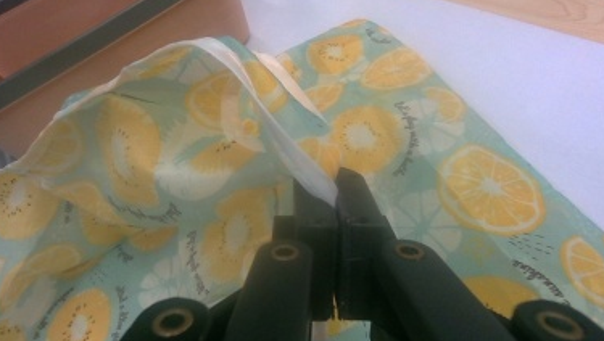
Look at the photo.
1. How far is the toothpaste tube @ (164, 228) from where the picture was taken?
No toothpaste tube in view
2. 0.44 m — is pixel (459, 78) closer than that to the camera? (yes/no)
Yes
